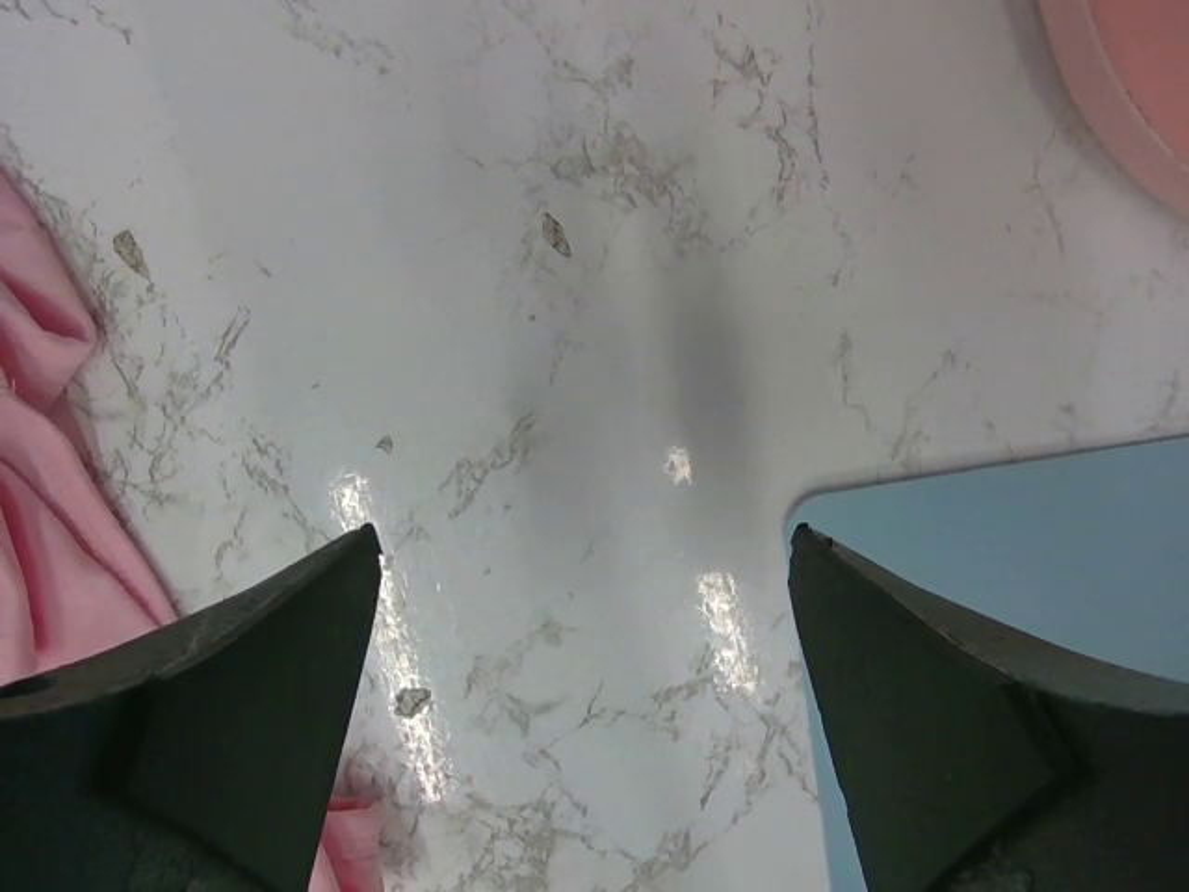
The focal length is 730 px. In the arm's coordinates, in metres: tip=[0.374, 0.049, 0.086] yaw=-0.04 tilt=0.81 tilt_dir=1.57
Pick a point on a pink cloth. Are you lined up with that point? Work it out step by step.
Pink cloth: at (80, 593)
Spot straight below the gripper: (593, 502)
Error right in the image ≈ -0.161 m
Error up in the image ≈ -0.027 m
Image right, in the arm's axes = (cos(yaw), sin(yaw)) = (cos(-0.04), sin(-0.04)) = (0.999, -0.040)
Image up, in the arm's axes = (-sin(yaw), cos(yaw)) = (0.040, 0.999)
Move = error right × image right + error up × image up = -0.161 × (0.999, -0.040) + (-0.027) × (0.040, 0.999) = (-0.162, -0.021) m
Target = tip + move = (0.374, 0.049) + (-0.162, -0.021) = (0.212, 0.028) m
Length of the move = √((-0.162)² + (-0.021)²) = 0.163 m
Lined up (within 0.02 m)? 0.163 ≥ 0.02, so no
